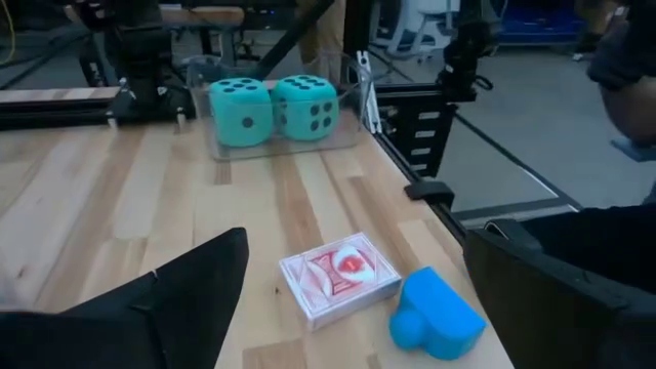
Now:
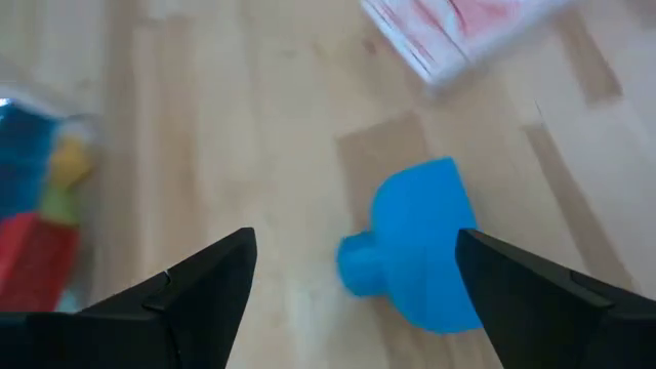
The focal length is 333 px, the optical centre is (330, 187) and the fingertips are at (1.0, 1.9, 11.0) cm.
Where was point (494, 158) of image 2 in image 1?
out of view
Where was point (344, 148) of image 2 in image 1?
[248, 359]
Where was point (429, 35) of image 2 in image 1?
[315, 292]
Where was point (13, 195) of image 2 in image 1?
out of view
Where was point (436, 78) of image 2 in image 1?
[314, 317]
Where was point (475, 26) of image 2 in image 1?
[340, 292]
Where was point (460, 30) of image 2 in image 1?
[332, 293]
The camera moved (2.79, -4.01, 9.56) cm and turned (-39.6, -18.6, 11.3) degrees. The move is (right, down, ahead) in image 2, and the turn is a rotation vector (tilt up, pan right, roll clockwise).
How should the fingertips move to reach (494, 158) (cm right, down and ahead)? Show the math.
Same point in image 1: out of view, so can't triangulate
Estimated depth ≈ 15.6 cm
Right of the camera = (x - centre x) * depth / focal length = (494 - 330) * 15.6 / 333 = 7.7 cm
Down from the camera = (y - centre y) * depth / focal length = (158 - 187) * 15.6 / 333 = -1.4 cm
From the fingertips = (right, down, depth) - fingertips = (7.7, -1.4, 15.6) - (1.0, 1.9, 11.0) = (6.7, -3.3, 4.6) cm
Between the fingers? no
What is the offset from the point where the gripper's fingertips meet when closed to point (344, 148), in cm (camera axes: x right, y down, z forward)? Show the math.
Same point in image 1: (248, 359)
Lens distortion: small
Corrected for the turn = (248, 359) rotated by (39.6, 18.6, -11.3) degrees = (373, 114)
Disparity in y = 114 - 148 = -34 px
Pixels from centre = 114 - 187 = -73 px
Depth = (focal length * move down - pixels from centre * move ahead) / disparity = (333 * (-4.01) - (-73) * 9.56) / (-34) = (-1335.33 - (-697.88)) / (-34) = -637.45 / (-34) = 18.7 cm
Right of the camera = (x - centre x) * depth / focal length = (344 - 330) * 18.7 / 333 = 0.8 cm
Down from the camera = (y - centre y) * depth / focal length = (148 - 187) * 18.7 / 333 = -2.2 cm
From the fingertips = (right, down, depth) - fingertips = (0.8, -2.2, 18.7) - (1.0, 1.9, 11.0) = (-0.2, -4.1, 7.7) cm
Between the fingers? no
